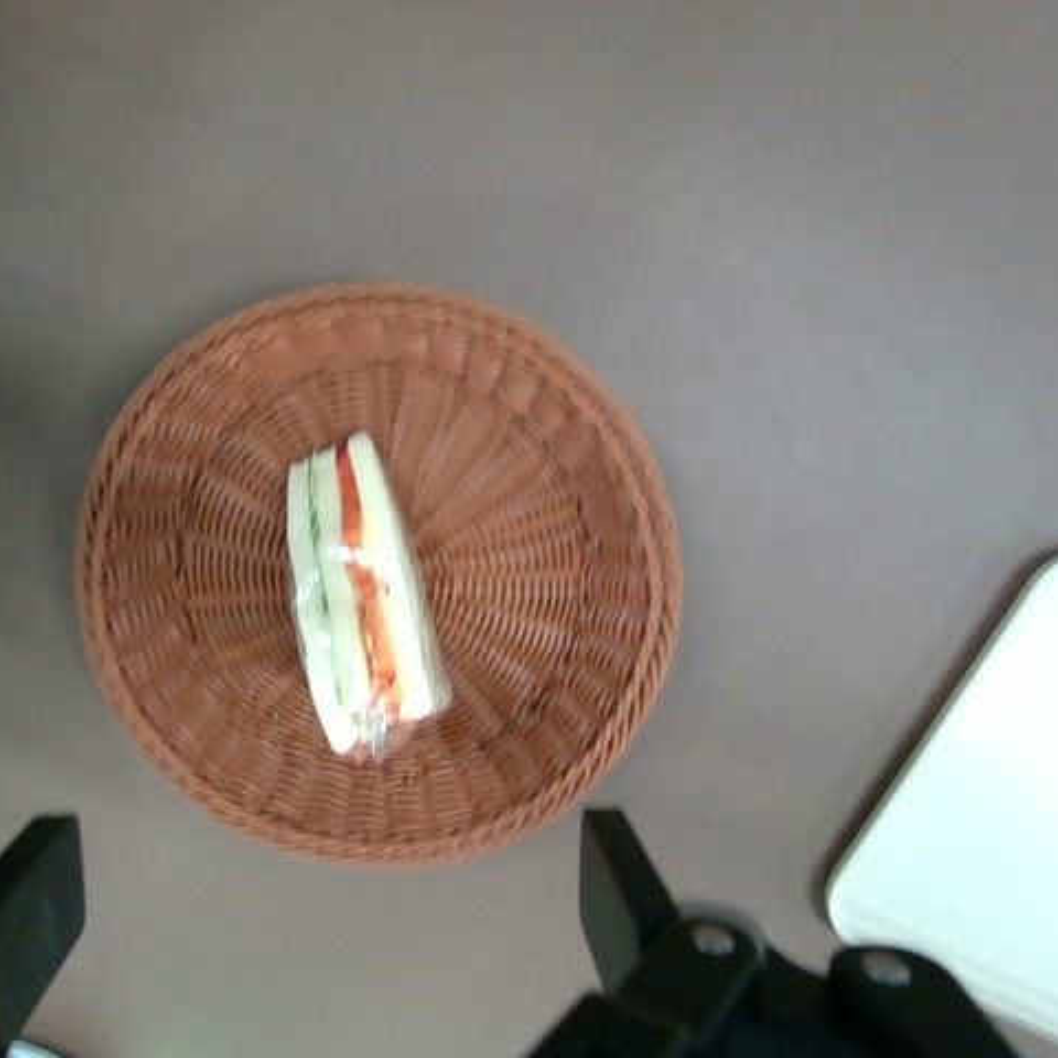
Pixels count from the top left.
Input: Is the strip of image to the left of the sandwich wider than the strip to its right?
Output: No
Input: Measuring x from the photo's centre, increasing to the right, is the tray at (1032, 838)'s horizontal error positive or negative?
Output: Positive
